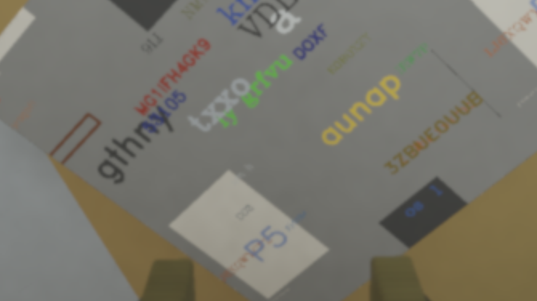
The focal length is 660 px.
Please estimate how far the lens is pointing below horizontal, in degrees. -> Around 59 degrees
